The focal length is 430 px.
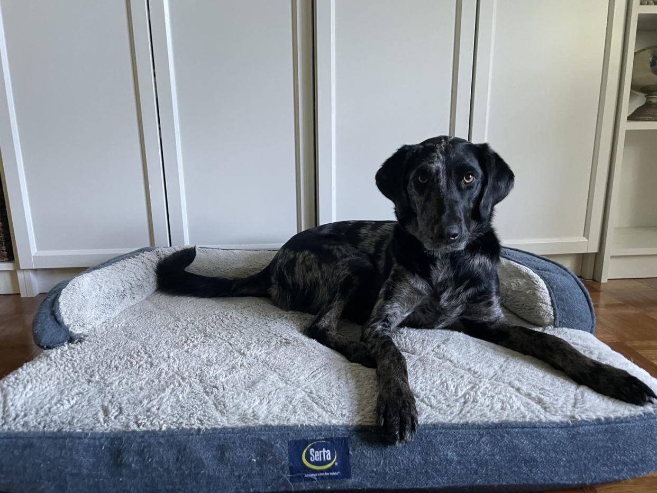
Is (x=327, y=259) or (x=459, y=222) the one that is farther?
(x=327, y=259)

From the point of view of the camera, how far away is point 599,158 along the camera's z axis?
243cm

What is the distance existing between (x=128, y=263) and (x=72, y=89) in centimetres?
102

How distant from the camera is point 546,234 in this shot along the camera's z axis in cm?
253

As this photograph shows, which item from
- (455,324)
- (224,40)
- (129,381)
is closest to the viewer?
(129,381)

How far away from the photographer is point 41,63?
2145mm

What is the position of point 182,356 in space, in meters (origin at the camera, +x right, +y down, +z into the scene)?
(-0.43, 0.32, 1.27)

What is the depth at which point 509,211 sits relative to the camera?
247 cm

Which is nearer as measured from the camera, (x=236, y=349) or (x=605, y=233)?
(x=236, y=349)

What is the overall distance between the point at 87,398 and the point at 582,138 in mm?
2615

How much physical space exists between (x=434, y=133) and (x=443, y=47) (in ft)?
1.41

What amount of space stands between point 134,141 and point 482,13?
6.22 ft

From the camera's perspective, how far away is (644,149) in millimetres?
2855

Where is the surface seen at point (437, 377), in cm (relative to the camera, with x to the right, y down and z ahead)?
(29, 34, 113)

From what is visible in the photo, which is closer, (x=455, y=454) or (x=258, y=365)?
(x=455, y=454)

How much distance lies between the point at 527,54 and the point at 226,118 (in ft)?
5.32

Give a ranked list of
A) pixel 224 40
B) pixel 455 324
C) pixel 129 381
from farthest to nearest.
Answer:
pixel 224 40 > pixel 455 324 > pixel 129 381

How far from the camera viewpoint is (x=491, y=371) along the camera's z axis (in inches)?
45.7

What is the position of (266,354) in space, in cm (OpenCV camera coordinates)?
(-19, 32, 129)

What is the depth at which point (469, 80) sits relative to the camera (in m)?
2.28

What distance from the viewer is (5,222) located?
235 cm

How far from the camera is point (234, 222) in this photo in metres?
2.37

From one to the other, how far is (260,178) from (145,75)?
0.75m
